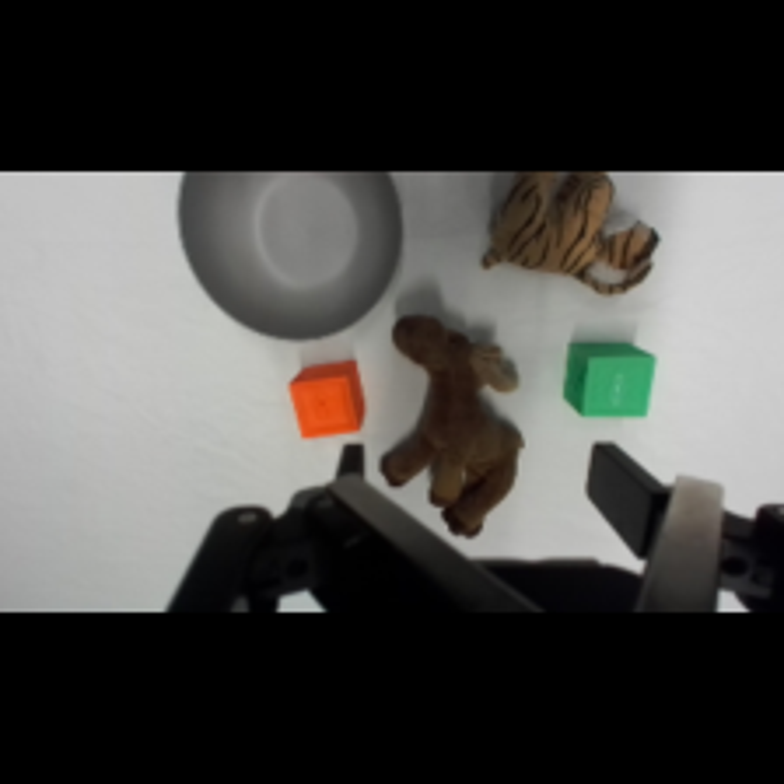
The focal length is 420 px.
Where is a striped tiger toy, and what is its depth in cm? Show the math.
Position in the image: (544, 225)
Endpoints: (502, 211), (656, 244)
Apparent span = sqrt((656 - 502)**2 + (244 - 211)**2) = 157 px
True span ~ 12.3 cm
Depth = focal length * true span / apparent span = 420 * 12.3 / 157 = 32.9 cm
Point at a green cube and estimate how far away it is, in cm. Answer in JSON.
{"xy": [603, 379], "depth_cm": 36.2}
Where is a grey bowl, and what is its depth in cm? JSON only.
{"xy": [285, 253], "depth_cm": 38.8}
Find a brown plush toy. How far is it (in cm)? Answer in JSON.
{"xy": [470, 456], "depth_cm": 37.9}
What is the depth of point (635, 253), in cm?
32.5
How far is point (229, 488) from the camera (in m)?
0.476
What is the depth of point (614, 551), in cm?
47.6
